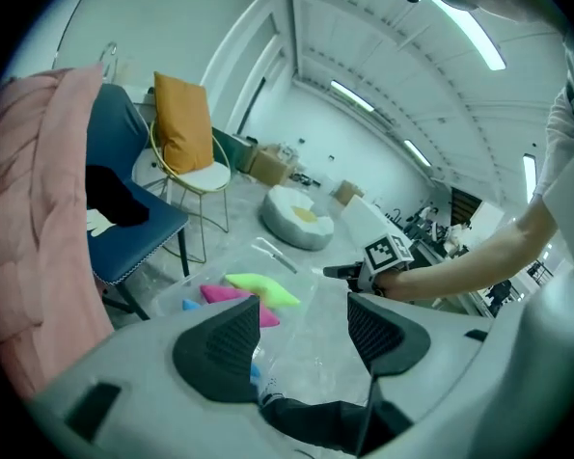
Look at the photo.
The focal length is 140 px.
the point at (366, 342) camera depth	6 cm
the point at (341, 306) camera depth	106 cm
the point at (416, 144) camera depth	269 cm
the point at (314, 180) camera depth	456 cm
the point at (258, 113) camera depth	266 cm
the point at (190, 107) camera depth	54 cm
